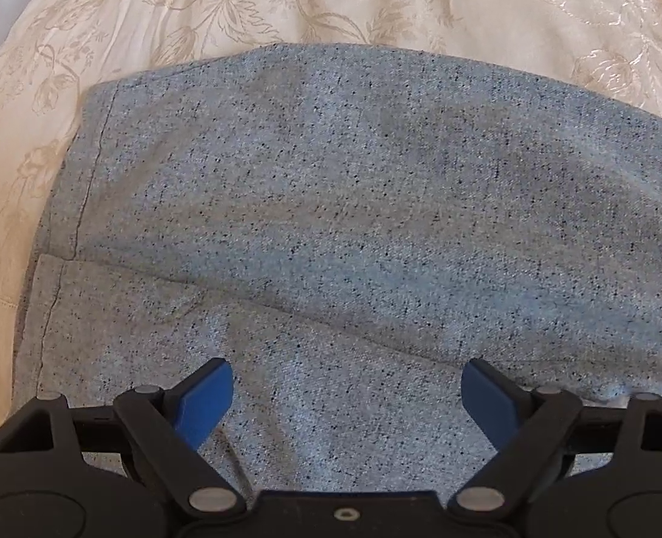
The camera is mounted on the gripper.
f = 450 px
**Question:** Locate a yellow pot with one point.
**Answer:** No yellow pot in this image.

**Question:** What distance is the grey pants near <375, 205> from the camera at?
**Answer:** 234 mm.

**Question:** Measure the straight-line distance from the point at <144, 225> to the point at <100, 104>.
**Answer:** 133 mm.

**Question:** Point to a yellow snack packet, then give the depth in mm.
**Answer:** Yellow snack packet not found.

